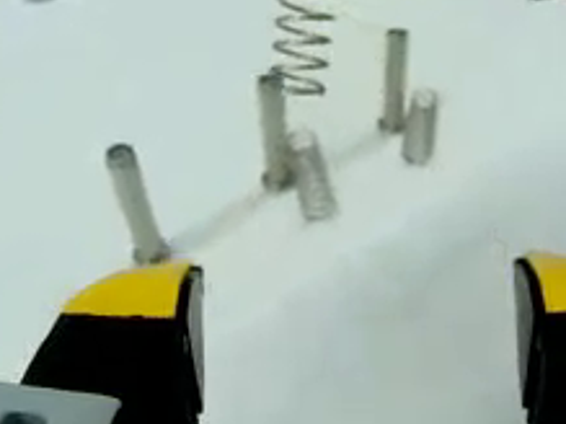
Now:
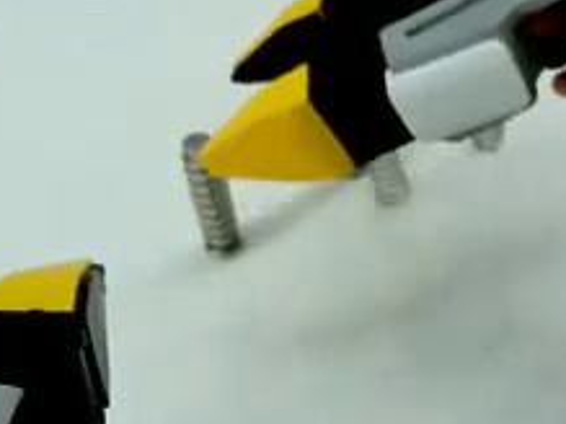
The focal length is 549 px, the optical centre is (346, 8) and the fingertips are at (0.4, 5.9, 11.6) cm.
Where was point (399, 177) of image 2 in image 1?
[326, 192]
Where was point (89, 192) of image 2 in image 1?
[23, 205]
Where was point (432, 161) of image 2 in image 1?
[361, 176]
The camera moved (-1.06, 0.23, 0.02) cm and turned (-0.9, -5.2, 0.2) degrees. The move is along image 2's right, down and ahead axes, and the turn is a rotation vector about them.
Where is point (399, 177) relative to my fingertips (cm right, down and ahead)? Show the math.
Same point in image 1: (326, 192)
Lens distortion: too large to triangulate
Estimated depth ~ 24.5 cm
Right of the camera ~ 2.4 cm
Down from the camera ~ 7.8 cm
Offset = (right, down, depth) - fingertips = (2.4, 7.8, 24.5) - (0.4, 5.9, 11.6) = (2.0, 1.9, 12.9) cm
Between the fingers? no
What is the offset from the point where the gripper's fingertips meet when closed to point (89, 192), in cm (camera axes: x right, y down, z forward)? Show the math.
Same point in image 1: (23, 205)
Lens distortion: too large to triangulate
Estimated depth ~ 23.8 cm
Right of the camera ~ -12.7 cm
Down from the camera ~ 9.1 cm
Offset = (right, down, depth) - fingertips = (-12.7, 9.1, 23.8) - (0.4, 5.9, 11.6) = (-13.1, 3.2, 12.2) cm
Between the fingers? no
